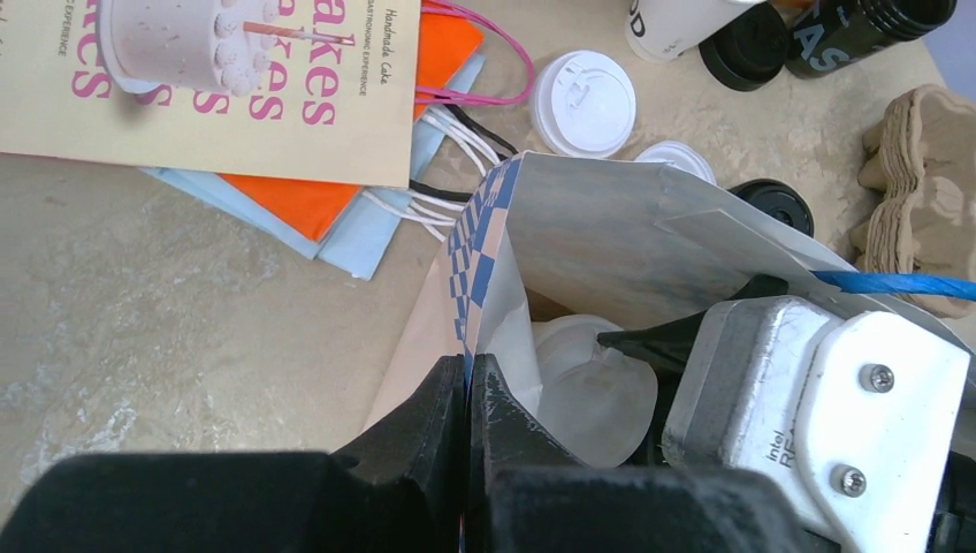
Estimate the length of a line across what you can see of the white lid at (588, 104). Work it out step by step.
Actual span ≈ 8.8 cm
Opposite edges: (532, 104), (635, 104)
Span in the image = 635 - 532 = 103 px
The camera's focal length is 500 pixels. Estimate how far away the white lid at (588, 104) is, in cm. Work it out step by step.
Depth = focal length * actual span / span in the image = 500 * 8.8 / 103 = 42.7 cm
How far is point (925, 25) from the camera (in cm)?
39.7
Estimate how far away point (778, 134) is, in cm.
48.5
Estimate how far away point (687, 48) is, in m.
0.467
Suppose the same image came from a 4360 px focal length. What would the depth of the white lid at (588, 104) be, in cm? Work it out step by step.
Depth = focal length * actual span / span in the image = 4360 * 8.8 / 103 = 372.5 cm
